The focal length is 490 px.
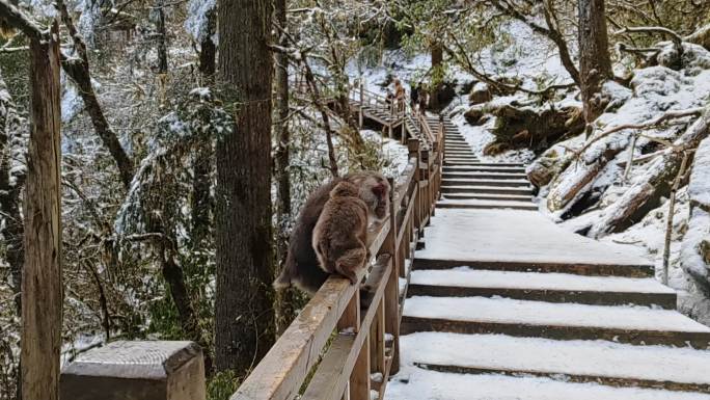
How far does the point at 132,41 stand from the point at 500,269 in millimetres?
6798

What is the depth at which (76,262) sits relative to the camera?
6.23 meters

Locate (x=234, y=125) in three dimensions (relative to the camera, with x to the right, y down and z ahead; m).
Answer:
(-1.11, -0.69, 4.45)

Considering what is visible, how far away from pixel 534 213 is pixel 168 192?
6986mm

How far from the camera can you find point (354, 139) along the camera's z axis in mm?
7473

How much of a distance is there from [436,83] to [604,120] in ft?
15.8

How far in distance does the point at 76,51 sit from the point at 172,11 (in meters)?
2.57

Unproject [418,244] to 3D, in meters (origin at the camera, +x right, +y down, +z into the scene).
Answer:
(0.78, 0.55, 5.93)

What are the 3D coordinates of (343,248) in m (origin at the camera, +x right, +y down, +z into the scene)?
(-0.05, 0.21, 2.10)

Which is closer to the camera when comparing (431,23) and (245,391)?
(245,391)

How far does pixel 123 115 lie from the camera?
22.7ft

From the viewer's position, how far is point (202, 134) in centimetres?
422

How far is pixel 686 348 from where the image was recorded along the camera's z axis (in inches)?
154

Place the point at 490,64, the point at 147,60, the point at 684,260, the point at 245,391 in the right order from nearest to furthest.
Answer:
the point at 245,391, the point at 684,260, the point at 147,60, the point at 490,64

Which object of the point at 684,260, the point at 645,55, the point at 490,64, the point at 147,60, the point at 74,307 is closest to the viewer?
the point at 684,260

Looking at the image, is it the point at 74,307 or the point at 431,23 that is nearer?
the point at 74,307

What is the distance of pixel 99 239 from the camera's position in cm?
625

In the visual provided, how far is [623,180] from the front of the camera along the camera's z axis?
290 inches

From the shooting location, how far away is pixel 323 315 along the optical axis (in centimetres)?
164

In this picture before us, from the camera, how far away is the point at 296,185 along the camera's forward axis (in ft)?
24.5

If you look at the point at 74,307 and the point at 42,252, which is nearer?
the point at 42,252

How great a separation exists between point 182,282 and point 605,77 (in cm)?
895

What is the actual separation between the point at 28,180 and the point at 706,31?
12.4 meters
